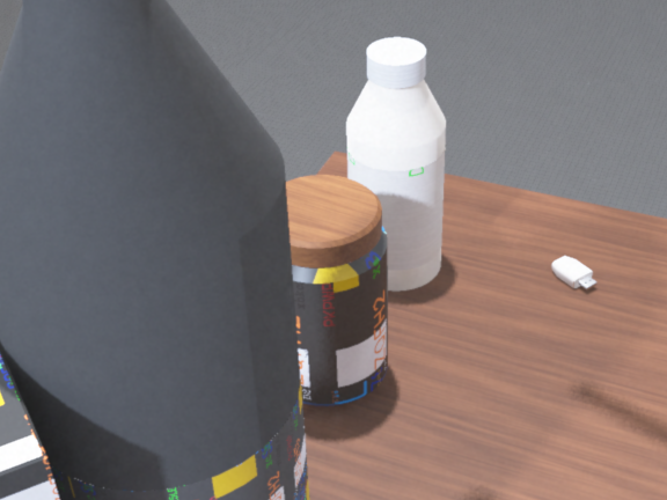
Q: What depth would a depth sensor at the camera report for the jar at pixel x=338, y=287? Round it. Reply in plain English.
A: 50 cm, roughly.
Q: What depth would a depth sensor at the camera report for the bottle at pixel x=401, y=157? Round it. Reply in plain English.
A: 57 cm, roughly.
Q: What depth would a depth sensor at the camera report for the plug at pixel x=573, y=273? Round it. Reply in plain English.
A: 62 cm, roughly.
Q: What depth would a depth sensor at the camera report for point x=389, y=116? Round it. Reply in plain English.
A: 56 cm, roughly.
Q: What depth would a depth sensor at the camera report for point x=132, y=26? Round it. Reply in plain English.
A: 26 cm, roughly.
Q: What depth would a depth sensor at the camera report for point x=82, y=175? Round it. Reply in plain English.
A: 26 cm, roughly.
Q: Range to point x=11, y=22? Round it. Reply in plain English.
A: That's 242 cm.
